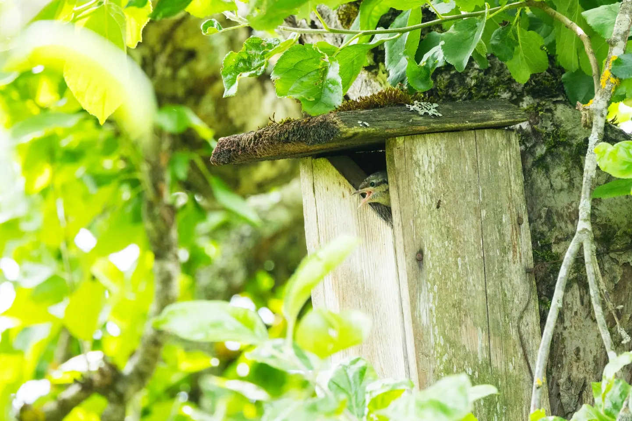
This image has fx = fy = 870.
Distance of the thin branch at pixel (552,322) from camera < 50 cm?
Nope.

How far away does the green leaf at pixel (211,322) sit from the point where this was shot?
It's 59.8 cm away.

Find the distance between the weathered wood plank at pixel (360,130) and the camera.
Looks like 87.5 cm.

Could you work out the distance between the wooden nest box at pixel (423,237) and the weathered wood plank at pixel (360,130)?
Around 14.3 cm, point to point.

From the thin branch at pixel (552,322), how far is the spot at pixel (480,76)?
I get 38.3 cm.

The green leaf at pixel (211,322) and the spot at pixel (628,304): distance?
61.0 cm

I'd like the distance from the camera to the spot at pixel (378,295).
That's 102.7 cm.

What is the depth value of the wooden nest box?
Looks like 93.3 cm.

